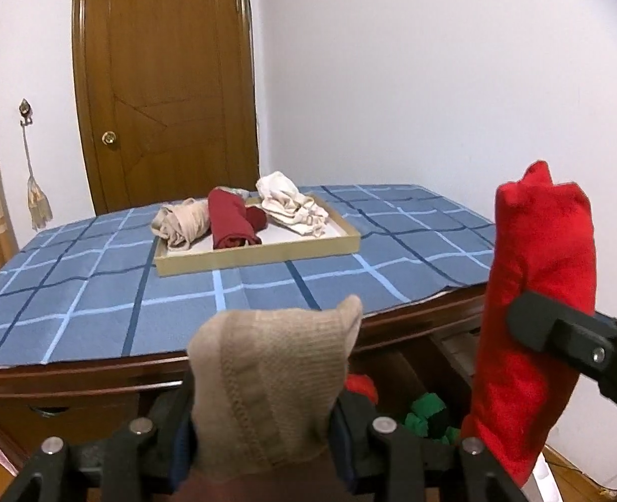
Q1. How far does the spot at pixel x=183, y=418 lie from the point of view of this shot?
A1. Seen from the camera, the spot at pixel x=183, y=418 lies at a depth of 7.1 centimeters.

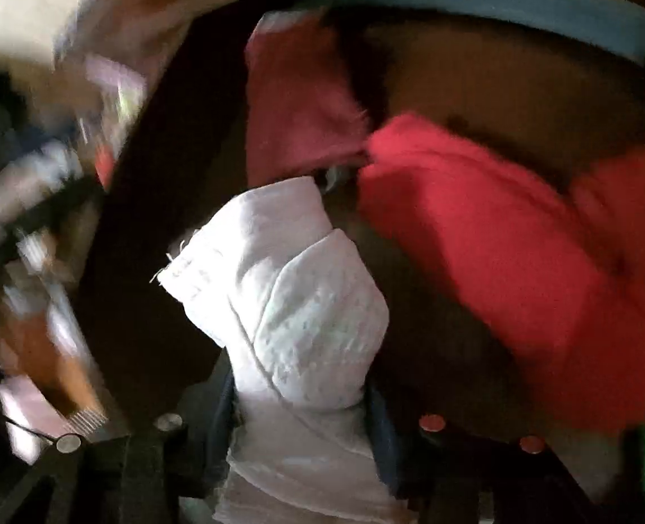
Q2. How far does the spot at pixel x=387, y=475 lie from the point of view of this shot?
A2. Seen from the camera, the spot at pixel x=387, y=475 lies at a depth of 7.1 centimeters.

